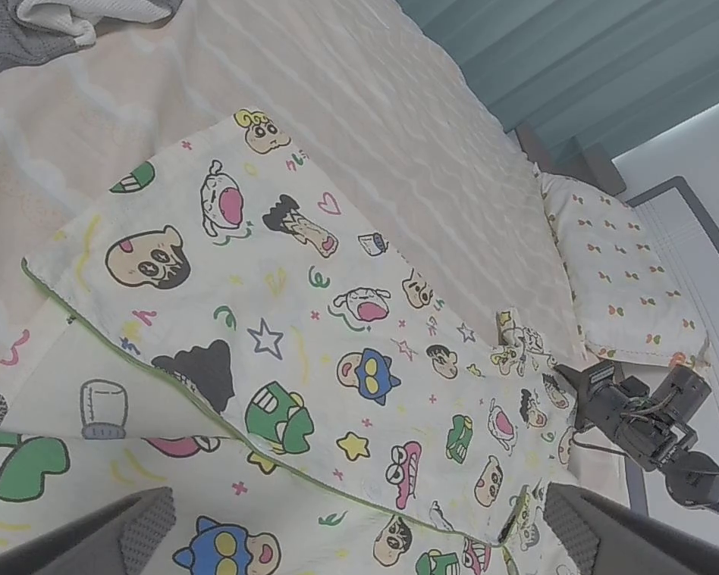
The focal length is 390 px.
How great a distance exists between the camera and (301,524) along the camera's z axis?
0.20m

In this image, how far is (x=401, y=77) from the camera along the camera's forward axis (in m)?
0.68

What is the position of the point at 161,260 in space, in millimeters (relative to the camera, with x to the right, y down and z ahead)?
(-112, -16, 208)

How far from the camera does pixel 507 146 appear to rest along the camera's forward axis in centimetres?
109.1

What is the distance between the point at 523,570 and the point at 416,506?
19.4cm

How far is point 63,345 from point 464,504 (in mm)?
321

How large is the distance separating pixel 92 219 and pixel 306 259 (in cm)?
15.1

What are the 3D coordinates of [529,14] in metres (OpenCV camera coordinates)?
(0.597, -0.969, 1.161)

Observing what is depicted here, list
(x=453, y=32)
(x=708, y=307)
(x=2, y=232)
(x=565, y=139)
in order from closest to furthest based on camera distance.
(x=2, y=232)
(x=708, y=307)
(x=453, y=32)
(x=565, y=139)

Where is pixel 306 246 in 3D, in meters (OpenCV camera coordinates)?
(-0.040, -0.031, 0.298)

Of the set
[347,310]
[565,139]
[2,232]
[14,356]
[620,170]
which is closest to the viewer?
[14,356]

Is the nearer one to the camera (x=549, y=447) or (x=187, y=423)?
(x=187, y=423)

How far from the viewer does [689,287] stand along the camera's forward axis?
924 millimetres

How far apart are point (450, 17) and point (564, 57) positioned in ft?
1.50

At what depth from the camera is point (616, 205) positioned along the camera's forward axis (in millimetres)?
1120

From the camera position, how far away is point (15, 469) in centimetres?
10.9

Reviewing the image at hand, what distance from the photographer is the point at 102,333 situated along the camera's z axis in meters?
0.17

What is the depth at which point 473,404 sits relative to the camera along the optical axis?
1.216ft

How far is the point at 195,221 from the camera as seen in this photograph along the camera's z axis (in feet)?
0.77

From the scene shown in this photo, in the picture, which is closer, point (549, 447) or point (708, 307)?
point (549, 447)

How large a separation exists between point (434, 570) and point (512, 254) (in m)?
0.55

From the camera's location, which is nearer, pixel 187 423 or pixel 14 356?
pixel 14 356

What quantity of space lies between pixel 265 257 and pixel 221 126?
4.28 inches
